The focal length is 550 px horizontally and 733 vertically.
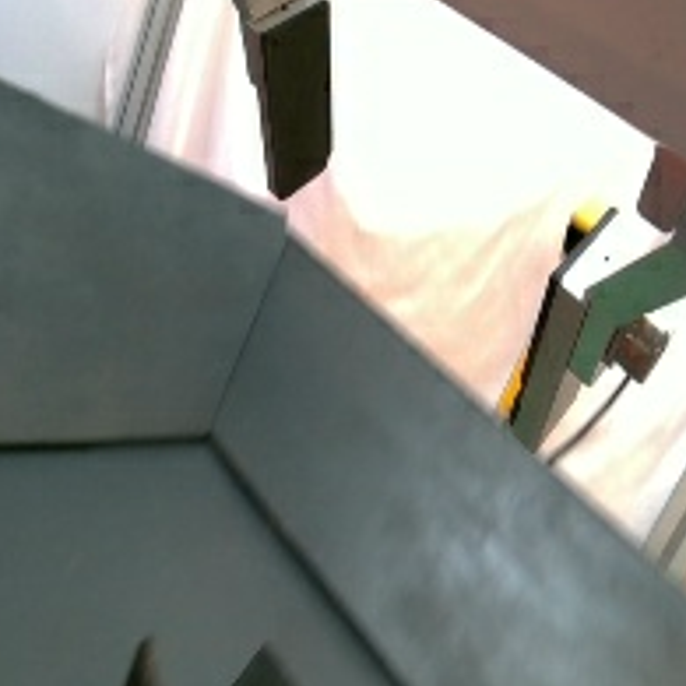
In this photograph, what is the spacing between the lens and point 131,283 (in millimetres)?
491

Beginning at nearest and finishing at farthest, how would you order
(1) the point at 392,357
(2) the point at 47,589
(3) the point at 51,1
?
(2) the point at 47,589 → (1) the point at 392,357 → (3) the point at 51,1

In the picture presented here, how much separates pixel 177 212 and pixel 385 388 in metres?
0.24

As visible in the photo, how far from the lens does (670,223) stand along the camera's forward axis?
0.307ft

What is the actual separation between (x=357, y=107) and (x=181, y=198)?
27.8cm

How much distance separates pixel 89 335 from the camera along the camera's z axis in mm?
453

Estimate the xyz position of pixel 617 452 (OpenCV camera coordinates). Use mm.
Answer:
(278, 83, 540)

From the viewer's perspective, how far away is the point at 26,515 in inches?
14.25

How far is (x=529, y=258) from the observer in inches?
23.51

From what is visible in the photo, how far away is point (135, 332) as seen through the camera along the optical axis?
48.7 cm

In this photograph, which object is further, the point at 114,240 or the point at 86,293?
the point at 114,240

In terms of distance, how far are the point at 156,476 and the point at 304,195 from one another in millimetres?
394

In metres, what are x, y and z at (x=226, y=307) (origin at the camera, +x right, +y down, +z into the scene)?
(-0.119, -0.026, 0.578)

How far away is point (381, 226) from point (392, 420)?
23.2 cm

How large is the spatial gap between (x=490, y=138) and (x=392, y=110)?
0.13 m

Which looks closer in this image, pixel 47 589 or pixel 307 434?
pixel 47 589

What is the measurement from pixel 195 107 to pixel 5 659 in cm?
78.6

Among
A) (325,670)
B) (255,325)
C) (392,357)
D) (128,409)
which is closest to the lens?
(325,670)

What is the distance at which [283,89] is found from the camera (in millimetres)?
134

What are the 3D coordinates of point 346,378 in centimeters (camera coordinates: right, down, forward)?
(0.4, 2.7, 55.7)

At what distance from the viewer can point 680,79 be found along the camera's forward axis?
6.4cm

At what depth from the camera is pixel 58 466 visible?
41.1 centimetres

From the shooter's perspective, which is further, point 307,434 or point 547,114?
point 547,114
